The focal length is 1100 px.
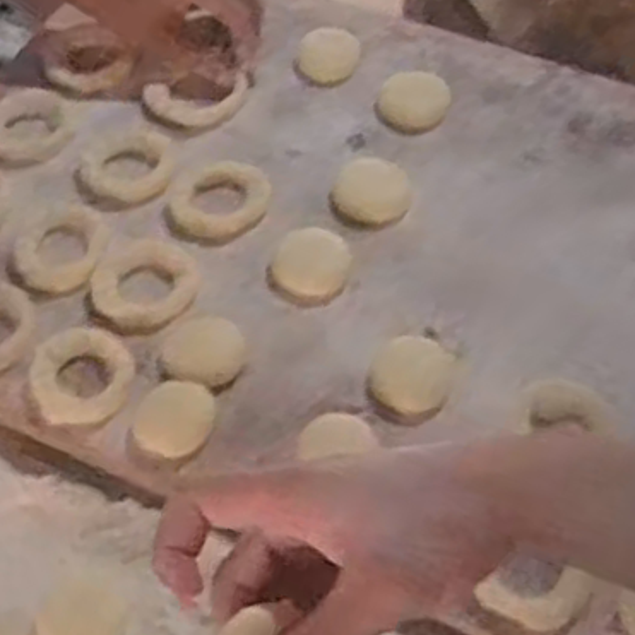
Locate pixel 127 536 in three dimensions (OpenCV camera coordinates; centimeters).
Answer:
(-10.5, 12.1, 60.7)

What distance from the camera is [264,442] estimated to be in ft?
2.070

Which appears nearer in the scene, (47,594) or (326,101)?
(47,594)

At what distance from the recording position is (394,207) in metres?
0.720

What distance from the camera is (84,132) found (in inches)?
30.02

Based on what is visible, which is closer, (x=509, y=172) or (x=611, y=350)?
(x=611, y=350)

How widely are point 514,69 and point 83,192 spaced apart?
0.326 meters

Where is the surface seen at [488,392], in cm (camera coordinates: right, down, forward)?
(10.0, 4.4, 64.4)

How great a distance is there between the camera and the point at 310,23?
843 millimetres

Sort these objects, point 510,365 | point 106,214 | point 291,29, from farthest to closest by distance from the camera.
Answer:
point 291,29 → point 106,214 → point 510,365

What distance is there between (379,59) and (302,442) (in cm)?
32.7

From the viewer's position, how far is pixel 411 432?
63.2 centimetres

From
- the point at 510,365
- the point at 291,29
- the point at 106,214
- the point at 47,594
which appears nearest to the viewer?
the point at 47,594

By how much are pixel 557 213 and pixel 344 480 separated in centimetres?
38.9

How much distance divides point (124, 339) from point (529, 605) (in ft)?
0.920

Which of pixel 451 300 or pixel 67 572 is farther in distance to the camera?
pixel 451 300

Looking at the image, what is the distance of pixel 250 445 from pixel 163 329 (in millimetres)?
95

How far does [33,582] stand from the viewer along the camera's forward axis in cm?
60.0

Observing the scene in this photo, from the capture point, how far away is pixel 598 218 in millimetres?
724

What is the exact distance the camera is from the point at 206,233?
0.714 m

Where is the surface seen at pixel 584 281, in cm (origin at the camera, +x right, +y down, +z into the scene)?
(17.0, -2.3, 69.7)

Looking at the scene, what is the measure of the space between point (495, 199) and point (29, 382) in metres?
0.324

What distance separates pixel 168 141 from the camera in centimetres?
76.1
